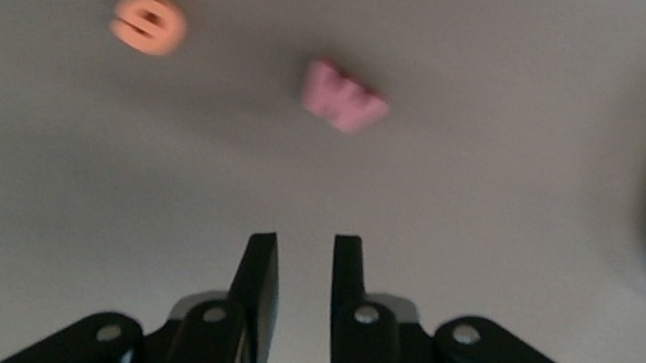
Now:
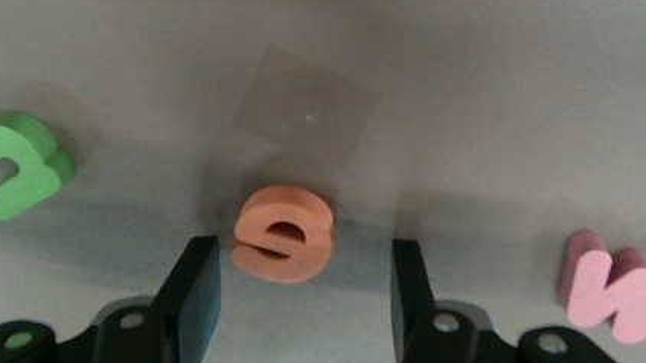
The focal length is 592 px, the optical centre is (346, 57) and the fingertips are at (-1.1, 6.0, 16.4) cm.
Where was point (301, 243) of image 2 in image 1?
[161, 29]
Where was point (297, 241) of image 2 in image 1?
[159, 27]
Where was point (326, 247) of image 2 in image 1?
[177, 36]
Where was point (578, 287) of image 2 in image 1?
[314, 86]
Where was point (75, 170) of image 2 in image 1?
out of view
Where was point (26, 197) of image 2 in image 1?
out of view
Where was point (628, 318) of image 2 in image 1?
[342, 112]
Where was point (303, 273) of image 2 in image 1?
[161, 50]
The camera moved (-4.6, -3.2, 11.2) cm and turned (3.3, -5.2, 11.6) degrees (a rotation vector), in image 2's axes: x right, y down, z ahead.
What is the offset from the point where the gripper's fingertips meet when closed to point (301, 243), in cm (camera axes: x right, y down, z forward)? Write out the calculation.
Match in image 1: (161, 29)
Lens distortion: small
With the camera's turn undone = (161, 29) rotated by (-3.3, 5.2, -11.6) degrees = (220, 95)
Shift in y = 95 - 243 = -148 px
Pixels from centre = 95 - 57 = 38 px
Depth = (focal length · move down - pixels from centre · move ahead) / shift = (592 · (-3.2) - 38 · 11.2) / (-148) = (-1894.4 - 425.6) / (-148) = -2320 / (-148) = 15.7 cm
Right of the camera = (x - centre x) · depth / focal length = (301 - 346) · 15.7 / 592 = -1.2 cm
Down from the camera = (y - centre y) · depth / focal length = (243 - 57) · 15.7 / 592 = 4.9 cm
Offset = (right, down, depth) - fingertips = (-1.2, 4.9, 15.7) - (-1.1, 6.0, 16.4) = (-0.1, -1.1, -0.7) cm
Would the fingertips close on that exact spot? maybe
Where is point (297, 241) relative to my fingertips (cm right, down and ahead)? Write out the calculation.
Match in image 1: (159, 27)
Lens distortion: small
With the camera's turn undone = (159, 27) rotated by (-3.3, 5.2, -11.6) degrees = (217, 93)
Shift in y = 93 - 241 = -148 px
Pixels from centre = 93 - 57 = 36 px
Depth = (focal length · move down - pixels from centre · move ahead) / shift = (592 · (-3.2) - 36 · 11.2) / (-148) = (-1894.4 - 403.2) / (-148) = -2297.6 / (-148) = 15.5 cm
Right of the camera = (x - centre x) · depth / focal length = (297 - 346) · 15.5 / 592 = -1.3 cm
Down from the camera = (y - centre y) · depth / focal length = (241 - 57) · 15.5 / 592 = 4.8 cm
Offset = (right, down, depth) - fingertips = (-1.3, 4.8, 15.5) - (-1.1, 6.0, 16.4) = (-0.2, -1.2, -0.9) cm
Would the fingertips close on that exact spot? maybe
